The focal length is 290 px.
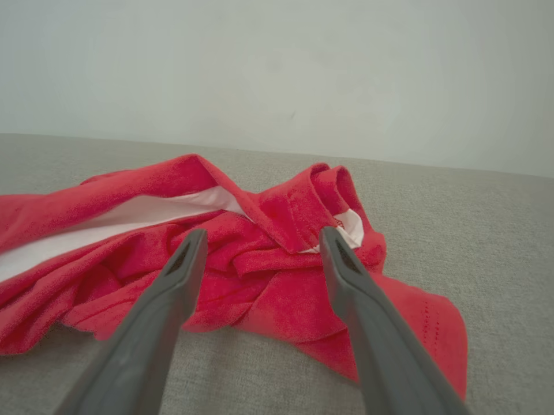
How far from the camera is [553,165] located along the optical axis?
440 mm

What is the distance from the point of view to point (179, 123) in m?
0.533

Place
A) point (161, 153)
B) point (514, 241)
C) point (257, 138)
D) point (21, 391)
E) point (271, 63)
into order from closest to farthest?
point (21, 391)
point (514, 241)
point (161, 153)
point (271, 63)
point (257, 138)

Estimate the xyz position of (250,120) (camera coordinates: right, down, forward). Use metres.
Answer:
(-0.047, -0.155, 0.504)

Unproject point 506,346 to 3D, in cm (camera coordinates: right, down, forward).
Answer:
(12.6, 7.6, 15.1)

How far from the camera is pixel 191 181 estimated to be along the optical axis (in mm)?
154

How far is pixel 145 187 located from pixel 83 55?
1.702 ft

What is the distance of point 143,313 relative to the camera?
0.067m

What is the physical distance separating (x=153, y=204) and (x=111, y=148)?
23.5cm

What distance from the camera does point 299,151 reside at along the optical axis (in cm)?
51.8

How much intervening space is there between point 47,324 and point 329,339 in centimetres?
13.6

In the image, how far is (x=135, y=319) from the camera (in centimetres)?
6.6

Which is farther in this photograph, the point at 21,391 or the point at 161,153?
the point at 161,153

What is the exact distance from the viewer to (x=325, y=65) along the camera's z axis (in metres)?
0.432

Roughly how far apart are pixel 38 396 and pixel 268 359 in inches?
4.38

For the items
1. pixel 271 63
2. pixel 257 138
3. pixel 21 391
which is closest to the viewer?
pixel 21 391

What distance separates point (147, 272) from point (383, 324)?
0.123 meters

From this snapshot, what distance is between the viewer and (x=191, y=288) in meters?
0.083

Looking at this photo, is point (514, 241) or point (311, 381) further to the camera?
point (514, 241)

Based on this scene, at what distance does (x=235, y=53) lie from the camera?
44.6 centimetres

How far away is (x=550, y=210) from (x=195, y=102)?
509mm

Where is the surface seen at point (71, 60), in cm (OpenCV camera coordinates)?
(-38.0, -27.2, 50.1)

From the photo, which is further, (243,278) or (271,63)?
(271,63)
